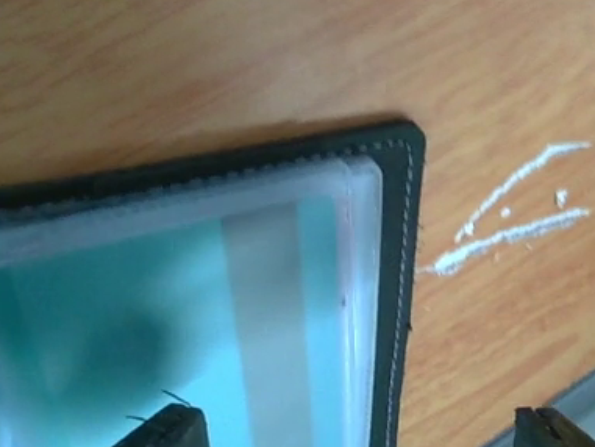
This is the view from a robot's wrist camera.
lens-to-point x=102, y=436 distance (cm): 10.5
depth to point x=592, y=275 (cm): 15.6
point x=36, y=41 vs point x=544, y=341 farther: point x=544, y=341
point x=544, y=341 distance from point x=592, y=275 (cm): 2.2
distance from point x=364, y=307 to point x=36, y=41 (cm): 7.1
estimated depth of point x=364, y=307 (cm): 11.8
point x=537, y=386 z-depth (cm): 17.2
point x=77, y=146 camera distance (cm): 9.2
